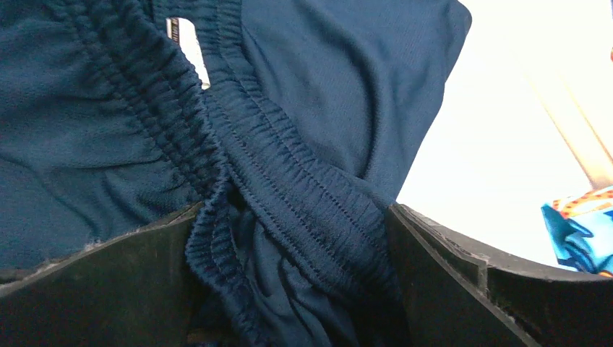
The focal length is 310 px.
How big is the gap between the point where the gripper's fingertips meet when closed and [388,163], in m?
0.06

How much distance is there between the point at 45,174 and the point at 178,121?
0.06 m

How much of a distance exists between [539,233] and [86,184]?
0.892ft

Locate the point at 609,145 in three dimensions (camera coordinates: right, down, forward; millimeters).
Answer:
(226, -20, 228)

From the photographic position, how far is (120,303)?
7.5 centimetres

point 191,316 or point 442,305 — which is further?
point 191,316

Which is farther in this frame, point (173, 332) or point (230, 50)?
point (230, 50)

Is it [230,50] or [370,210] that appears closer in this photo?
[370,210]

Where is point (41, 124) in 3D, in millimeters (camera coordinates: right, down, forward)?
(-117, -21, 137)

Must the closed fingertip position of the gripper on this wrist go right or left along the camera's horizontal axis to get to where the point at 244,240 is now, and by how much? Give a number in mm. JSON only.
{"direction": "left", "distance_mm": 25}

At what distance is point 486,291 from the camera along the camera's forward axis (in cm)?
6.9

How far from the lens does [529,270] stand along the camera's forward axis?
0.07 m

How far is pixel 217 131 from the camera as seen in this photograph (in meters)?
0.14

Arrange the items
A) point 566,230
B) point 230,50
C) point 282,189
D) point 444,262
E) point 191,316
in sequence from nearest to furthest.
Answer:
point 444,262
point 191,316
point 282,189
point 230,50
point 566,230

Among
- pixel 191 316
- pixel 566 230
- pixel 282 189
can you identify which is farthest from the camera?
pixel 566 230

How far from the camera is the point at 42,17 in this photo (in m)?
0.14

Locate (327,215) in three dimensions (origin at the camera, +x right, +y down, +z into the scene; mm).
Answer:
(10, 20, 140)

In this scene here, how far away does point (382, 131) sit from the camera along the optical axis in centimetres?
16.8

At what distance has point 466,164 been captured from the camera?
0.20 metres

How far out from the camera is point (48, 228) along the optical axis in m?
0.13

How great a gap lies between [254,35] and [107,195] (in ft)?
0.37

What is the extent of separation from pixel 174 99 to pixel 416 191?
145mm

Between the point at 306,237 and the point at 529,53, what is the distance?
229 millimetres

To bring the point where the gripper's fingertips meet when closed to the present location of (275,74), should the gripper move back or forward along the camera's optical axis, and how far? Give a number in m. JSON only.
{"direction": "forward", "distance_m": 0.024}

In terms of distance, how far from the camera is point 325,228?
0.455ft

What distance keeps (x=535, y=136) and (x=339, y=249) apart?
7.27 inches

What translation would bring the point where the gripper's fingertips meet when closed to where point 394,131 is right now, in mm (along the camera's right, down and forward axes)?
(53, -41, 25)
